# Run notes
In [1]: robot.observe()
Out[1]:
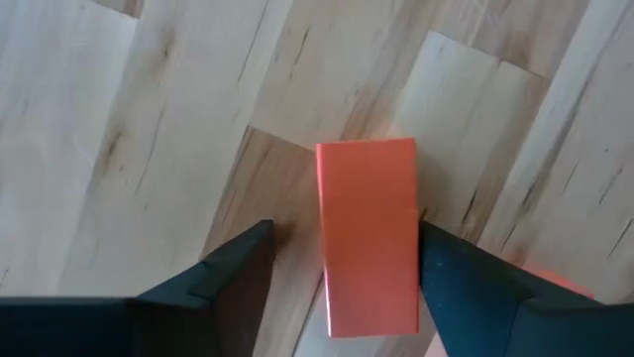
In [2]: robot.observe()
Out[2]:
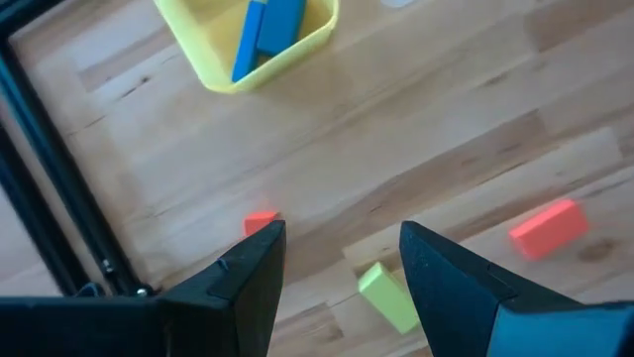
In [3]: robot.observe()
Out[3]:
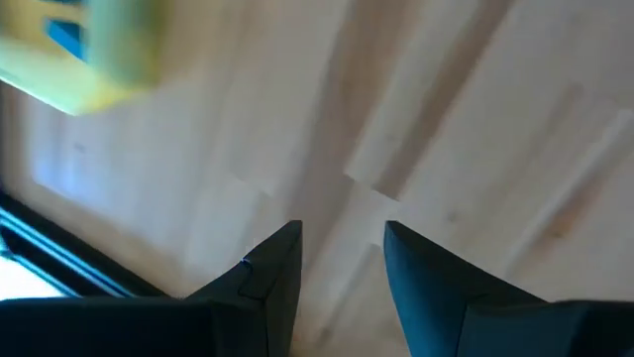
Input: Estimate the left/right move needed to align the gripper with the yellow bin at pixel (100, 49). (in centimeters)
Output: 16.1 to the left
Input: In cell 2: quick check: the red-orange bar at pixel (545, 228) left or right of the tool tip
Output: right
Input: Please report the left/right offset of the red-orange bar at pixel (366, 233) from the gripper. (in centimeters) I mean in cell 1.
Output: 0.4 to the right
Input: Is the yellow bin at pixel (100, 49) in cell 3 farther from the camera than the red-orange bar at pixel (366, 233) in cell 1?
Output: Yes.
